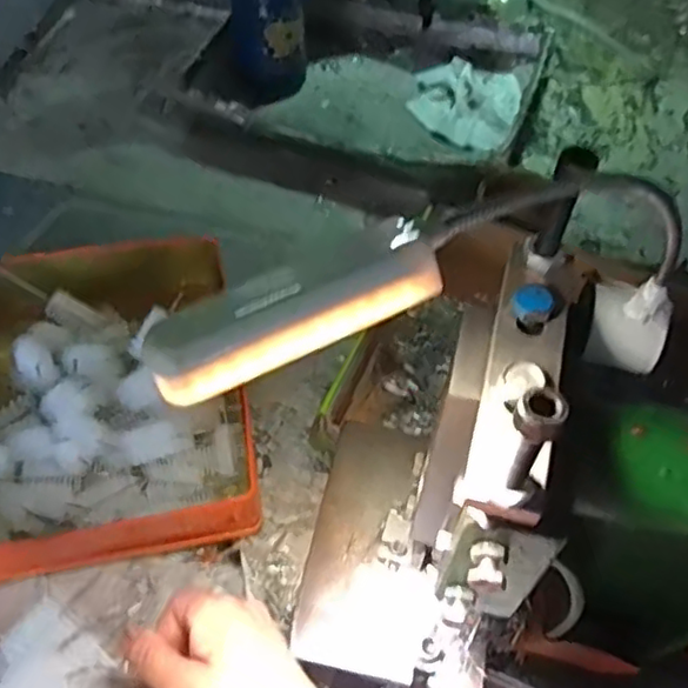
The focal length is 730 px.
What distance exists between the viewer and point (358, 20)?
94.6 cm

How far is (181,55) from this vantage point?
2.967 feet

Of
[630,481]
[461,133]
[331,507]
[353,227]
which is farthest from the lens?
[461,133]

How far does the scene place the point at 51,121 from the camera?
836mm

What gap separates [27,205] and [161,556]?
404 mm

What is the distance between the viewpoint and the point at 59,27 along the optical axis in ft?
3.09

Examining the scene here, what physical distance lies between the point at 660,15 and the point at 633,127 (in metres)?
0.24

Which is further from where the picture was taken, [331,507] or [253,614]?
[331,507]

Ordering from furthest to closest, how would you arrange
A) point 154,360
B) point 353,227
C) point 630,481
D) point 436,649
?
point 353,227
point 154,360
point 436,649
point 630,481

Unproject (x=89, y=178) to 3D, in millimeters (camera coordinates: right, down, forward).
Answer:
(-262, -169, 767)

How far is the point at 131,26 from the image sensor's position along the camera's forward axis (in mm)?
950

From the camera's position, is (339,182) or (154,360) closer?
(154,360)

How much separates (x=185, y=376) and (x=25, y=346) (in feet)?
1.38

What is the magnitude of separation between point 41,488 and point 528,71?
2.339 feet

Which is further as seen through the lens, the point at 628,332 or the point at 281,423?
the point at 281,423

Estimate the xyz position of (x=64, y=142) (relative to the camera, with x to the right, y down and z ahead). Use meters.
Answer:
(-0.304, -0.216, 0.809)

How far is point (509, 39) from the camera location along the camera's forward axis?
2.949 ft

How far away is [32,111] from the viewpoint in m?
0.84

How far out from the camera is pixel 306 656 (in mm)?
431

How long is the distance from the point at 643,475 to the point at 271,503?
0.31 metres

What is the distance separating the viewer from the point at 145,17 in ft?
3.17

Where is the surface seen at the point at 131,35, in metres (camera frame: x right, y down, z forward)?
(-0.266, -0.382, 0.941)

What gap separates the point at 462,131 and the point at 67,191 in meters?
0.42
